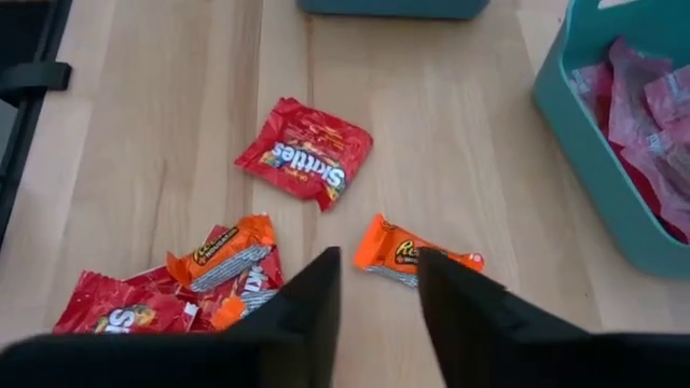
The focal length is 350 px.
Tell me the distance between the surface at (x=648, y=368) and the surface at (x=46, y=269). Approximately 33 centimetres.
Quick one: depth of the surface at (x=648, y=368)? Approximately 3 centimetres.
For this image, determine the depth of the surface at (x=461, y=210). Approximately 26 centimetres.
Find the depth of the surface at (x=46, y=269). Approximately 25 centimetres.
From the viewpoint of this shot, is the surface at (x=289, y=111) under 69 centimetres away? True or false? True.
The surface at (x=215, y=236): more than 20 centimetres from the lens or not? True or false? True.
